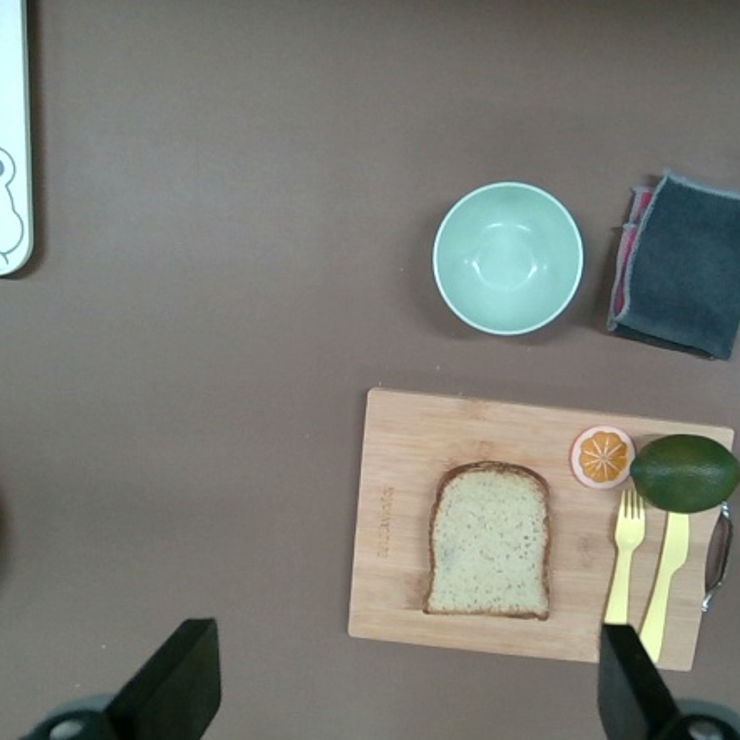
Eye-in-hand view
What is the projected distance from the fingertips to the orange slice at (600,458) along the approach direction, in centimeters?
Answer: 41 cm
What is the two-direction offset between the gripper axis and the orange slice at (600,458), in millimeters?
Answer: right by 141 mm, down by 36 mm
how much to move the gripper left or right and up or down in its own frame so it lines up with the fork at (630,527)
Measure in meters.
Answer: right by 0.17 m, down by 0.10 m
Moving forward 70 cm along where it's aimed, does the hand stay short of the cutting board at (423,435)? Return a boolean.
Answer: false
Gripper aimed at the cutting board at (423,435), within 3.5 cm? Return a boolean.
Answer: true
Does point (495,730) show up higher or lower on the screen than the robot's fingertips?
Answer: lower
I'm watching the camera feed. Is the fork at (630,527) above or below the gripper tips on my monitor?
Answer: above
